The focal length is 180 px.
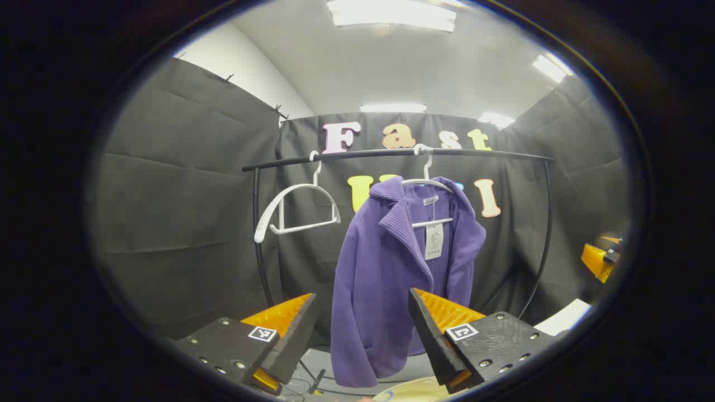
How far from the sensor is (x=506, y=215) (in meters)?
0.96

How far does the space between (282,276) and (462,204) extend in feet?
3.42

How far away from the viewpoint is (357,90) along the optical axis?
224.8 centimetres

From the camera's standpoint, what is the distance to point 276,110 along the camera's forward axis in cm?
116.0

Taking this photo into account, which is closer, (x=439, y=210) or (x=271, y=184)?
(x=439, y=210)

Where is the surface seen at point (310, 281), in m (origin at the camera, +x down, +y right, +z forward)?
(0.529, -0.283, 0.955)

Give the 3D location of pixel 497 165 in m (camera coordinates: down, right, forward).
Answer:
(-0.334, 1.077, 1.040)

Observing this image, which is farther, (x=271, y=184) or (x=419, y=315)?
(x=271, y=184)

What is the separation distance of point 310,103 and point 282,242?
2.69m

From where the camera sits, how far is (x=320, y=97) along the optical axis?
2.38 metres

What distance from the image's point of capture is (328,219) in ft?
3.52

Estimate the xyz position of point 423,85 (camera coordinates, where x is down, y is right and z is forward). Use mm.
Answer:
(-2018, 990, 1996)

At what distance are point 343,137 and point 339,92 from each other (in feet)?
5.95

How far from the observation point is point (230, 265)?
0.66 m

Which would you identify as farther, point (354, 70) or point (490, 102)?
point (490, 102)

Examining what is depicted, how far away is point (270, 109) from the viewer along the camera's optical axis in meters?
1.07

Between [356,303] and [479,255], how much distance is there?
43.52 inches

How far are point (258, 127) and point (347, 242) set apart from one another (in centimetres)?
115.5

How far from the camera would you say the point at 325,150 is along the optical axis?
1.18 m

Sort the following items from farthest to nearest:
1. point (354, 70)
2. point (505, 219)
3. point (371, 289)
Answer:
1. point (354, 70)
2. point (505, 219)
3. point (371, 289)

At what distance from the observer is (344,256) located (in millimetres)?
254

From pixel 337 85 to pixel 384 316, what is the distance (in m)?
2.89

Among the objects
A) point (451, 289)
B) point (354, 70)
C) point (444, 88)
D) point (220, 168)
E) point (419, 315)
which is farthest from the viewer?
point (444, 88)
